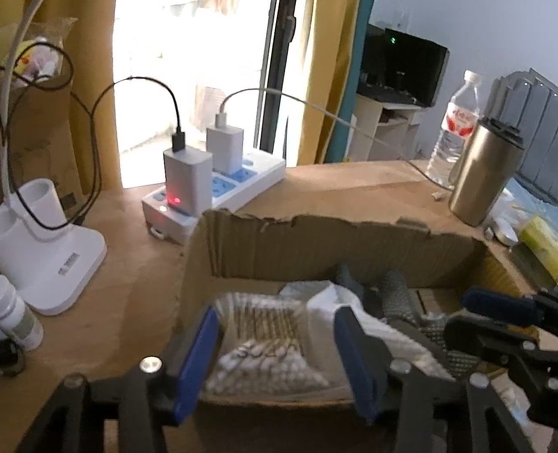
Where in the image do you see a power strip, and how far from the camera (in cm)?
(221, 187), 29.6 cm

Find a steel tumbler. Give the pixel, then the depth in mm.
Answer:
(484,169), 311 mm

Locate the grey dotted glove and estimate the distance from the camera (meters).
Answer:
(399, 296), 0.195 meters

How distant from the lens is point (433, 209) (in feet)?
1.261

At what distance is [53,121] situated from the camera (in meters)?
0.194

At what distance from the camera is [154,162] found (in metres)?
1.857

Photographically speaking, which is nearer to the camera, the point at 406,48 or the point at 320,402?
the point at 320,402

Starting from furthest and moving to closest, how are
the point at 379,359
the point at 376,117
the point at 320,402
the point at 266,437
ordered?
the point at 376,117, the point at 266,437, the point at 320,402, the point at 379,359

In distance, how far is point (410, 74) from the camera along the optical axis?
1.442 m

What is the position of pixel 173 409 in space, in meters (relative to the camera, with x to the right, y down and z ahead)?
(-0.028, 0.048, 0.057)

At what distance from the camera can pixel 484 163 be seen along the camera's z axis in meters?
0.308

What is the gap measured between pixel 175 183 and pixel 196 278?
108mm

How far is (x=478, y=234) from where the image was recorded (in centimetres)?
35.1

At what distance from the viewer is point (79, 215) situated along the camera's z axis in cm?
25.6

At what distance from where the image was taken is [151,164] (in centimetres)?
184.4

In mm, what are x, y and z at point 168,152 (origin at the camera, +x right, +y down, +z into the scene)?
(-99, -68, 230)

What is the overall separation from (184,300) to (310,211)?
0.218m

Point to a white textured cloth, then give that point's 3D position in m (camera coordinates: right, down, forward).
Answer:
(400, 342), at (0.063, 0.058, 0.122)

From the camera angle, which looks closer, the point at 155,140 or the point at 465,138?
the point at 465,138

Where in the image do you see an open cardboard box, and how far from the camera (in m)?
(320, 228), 0.202 m

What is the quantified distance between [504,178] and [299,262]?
1.122 feet

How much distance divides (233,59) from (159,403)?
1744mm
